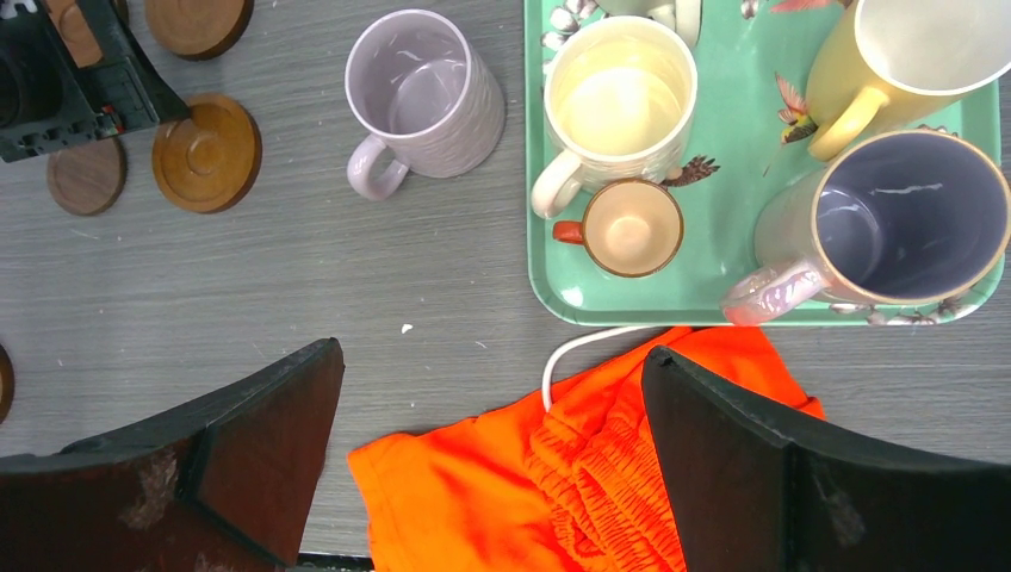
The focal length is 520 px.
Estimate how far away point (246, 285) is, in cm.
46.1
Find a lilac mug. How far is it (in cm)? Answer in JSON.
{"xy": [422, 89], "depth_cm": 42.6}
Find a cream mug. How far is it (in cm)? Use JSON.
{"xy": [622, 74], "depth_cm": 38.3}
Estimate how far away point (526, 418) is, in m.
0.396
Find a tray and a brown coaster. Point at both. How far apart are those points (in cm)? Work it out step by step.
Tray: pixel (752, 48), depth: about 37.4 cm
Brown coaster: pixel (209, 148), depth: about 46.7 cm
Gap across the image: about 45.3 cm
Depth gap = 46.7 - 37.4 = 9.3 cm
Total distance = sqrt(gap across the image^2 + depth gap^2) = sqrt(45.3^2 + 9.3^2) = 46.2 cm
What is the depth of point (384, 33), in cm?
35.9
